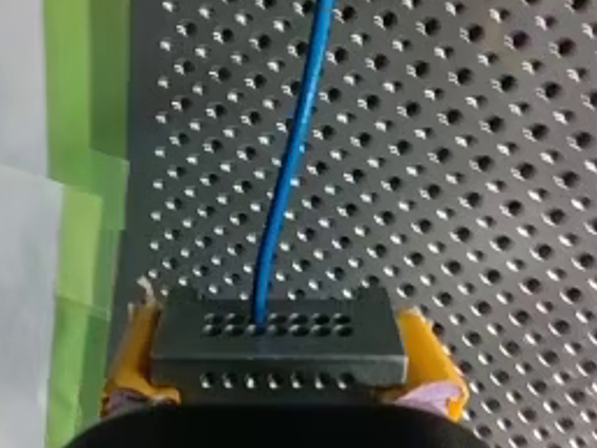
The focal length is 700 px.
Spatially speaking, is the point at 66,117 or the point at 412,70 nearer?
the point at 412,70

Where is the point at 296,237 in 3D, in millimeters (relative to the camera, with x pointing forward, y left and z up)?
(393, 1, -8)

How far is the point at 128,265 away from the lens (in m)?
0.43

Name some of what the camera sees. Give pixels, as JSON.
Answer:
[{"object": "blue cable", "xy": [300, 107]}, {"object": "dark connector", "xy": [279, 337]}]

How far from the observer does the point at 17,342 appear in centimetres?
48.6

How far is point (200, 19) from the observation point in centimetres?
35.7

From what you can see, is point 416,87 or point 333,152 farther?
point 333,152

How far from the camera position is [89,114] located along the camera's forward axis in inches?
15.59

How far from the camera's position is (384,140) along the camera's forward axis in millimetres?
358

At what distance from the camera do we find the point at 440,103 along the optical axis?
0.34m

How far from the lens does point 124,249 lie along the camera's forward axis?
0.43m

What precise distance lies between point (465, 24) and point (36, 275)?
0.31 metres

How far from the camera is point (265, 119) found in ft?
1.21

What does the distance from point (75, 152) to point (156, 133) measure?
56 mm

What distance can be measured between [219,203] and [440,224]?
0.403ft

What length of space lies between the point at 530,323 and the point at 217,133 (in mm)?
197

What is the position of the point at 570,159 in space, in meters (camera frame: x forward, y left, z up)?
(0.340, -0.129, 0.031)

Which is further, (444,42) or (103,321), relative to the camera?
(103,321)
